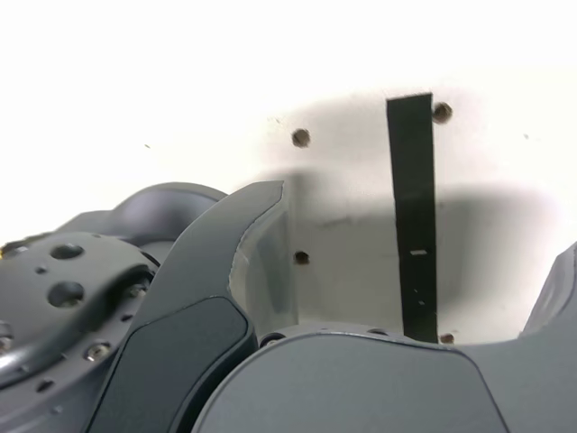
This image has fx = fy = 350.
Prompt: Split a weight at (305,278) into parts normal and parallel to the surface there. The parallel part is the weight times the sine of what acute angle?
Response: Around 0°.

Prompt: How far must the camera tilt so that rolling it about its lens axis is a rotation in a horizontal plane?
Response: Around 26°.

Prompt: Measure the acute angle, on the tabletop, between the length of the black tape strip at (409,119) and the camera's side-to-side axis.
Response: Around 79°.

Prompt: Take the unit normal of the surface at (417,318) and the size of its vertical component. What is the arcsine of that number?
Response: Around 89°.

